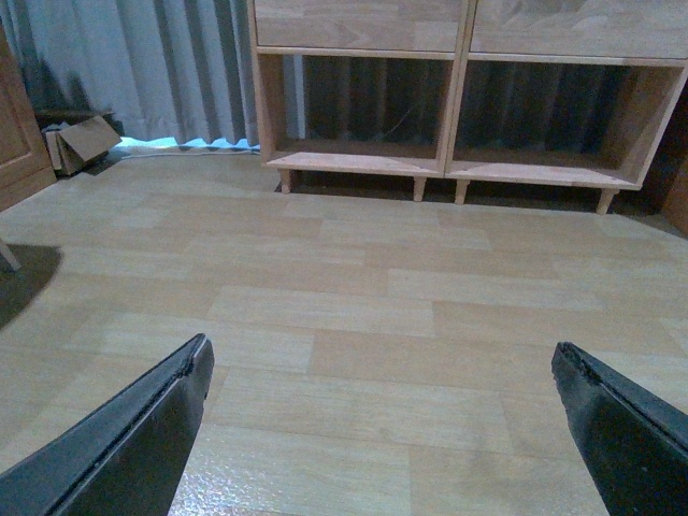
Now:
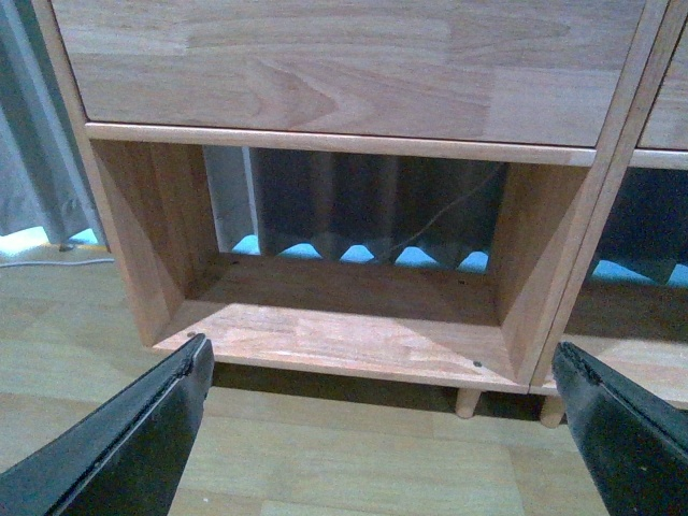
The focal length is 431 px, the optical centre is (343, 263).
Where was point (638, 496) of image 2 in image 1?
on the gripper
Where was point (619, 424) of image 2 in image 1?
on the gripper
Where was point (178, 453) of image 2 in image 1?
on the gripper
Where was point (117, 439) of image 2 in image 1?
on the gripper
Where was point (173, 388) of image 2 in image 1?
on the gripper
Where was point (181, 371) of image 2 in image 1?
on the gripper
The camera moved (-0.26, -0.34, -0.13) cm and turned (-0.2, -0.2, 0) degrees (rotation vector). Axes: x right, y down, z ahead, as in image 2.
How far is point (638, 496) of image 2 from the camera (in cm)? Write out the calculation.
Match in image 1: it moves with the camera, so can't triangulate
Estimated depth ≈ 7.7 cm
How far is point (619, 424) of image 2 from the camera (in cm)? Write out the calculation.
Match in image 1: it moves with the camera, so can't triangulate
Estimated depth ≈ 8.1 cm
